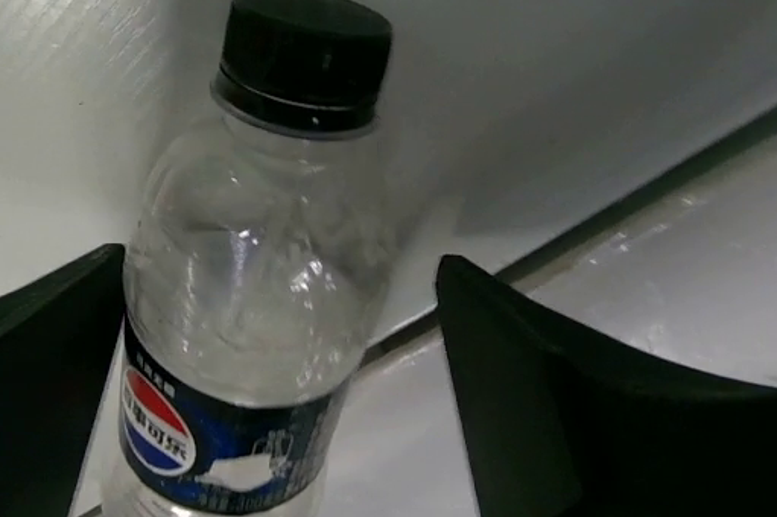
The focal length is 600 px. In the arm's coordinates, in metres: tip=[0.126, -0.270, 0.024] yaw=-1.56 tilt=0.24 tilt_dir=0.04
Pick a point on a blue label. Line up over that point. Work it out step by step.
Blue label: pixel (215, 455)
Going straight down, the gripper lands at: (279, 260)
Gap right in the picture ≈ -0.012 m
Gap up in the picture ≈ -0.018 m
Picture right, in the arm's axes = (cos(yaw), sin(yaw)) = (cos(-1.56), sin(-1.56)) = (0.011, -1.000)
Picture up, in the arm's axes = (-sin(yaw), cos(yaw)) = (1.000, 0.011)
Move = gap right × picture right + gap up × picture up = -0.012 × (0.011, -1.000) + (-0.018) × (1.000, 0.011) = (-0.018, 0.012) m
Target = tip + move = (0.126, -0.270) + (-0.018, 0.012) = (0.108, -0.258) m
Length of the move = √((-0.018)² + 0.012²) = 0.022 m
Lined up before the move (within 0.02 m)? 0.022 ≥ 0.02, so no
